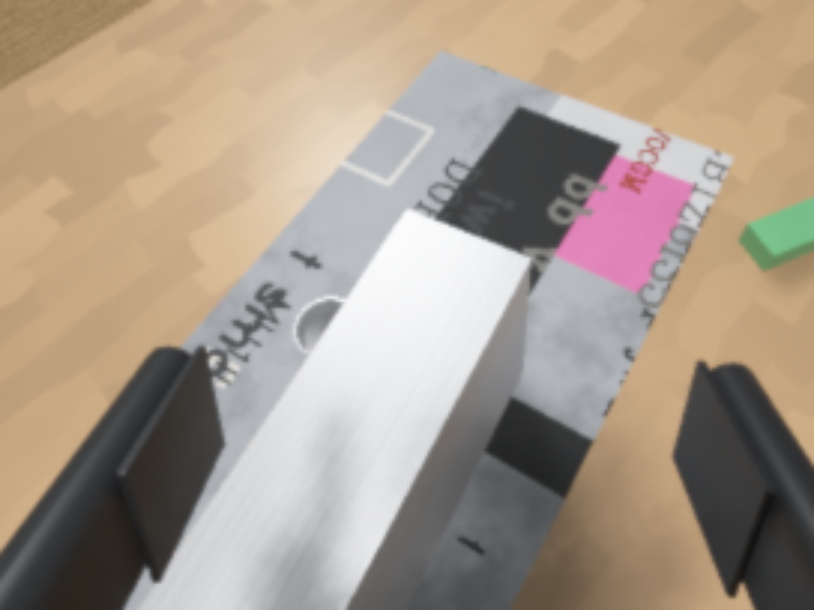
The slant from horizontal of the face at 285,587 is 0 degrees.
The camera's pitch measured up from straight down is 29 degrees.
